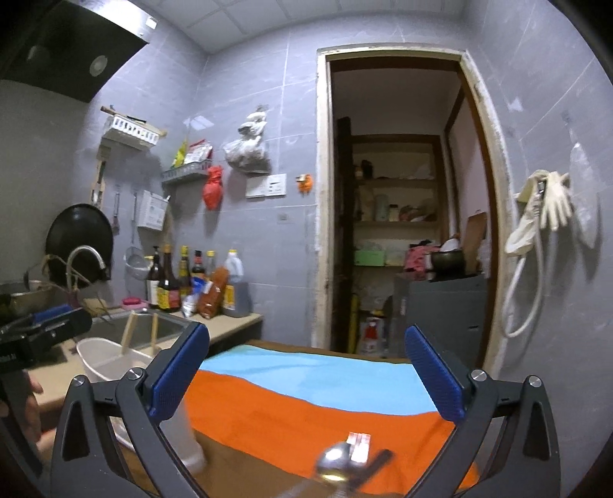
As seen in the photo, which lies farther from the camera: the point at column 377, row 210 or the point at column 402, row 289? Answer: The point at column 377, row 210.
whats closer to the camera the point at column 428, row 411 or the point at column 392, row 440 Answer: The point at column 392, row 440.
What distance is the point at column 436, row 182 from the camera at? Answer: 70 inches.
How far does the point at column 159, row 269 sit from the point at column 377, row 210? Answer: 70 inches.
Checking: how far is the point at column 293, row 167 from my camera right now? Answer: 34 inches.
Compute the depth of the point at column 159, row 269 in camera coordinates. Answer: 34 inches.
